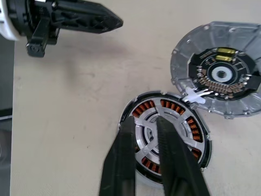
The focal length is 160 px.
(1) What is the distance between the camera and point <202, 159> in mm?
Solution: 131 mm
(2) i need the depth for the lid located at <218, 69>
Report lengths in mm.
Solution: 123 mm
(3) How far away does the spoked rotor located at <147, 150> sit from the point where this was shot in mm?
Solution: 115 mm
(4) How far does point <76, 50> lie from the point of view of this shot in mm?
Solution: 225 mm
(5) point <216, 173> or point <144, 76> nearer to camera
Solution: point <216, 173>
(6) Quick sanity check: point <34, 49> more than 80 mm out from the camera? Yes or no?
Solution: yes
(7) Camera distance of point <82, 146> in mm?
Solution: 162 mm
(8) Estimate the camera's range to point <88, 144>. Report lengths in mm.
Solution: 163 mm
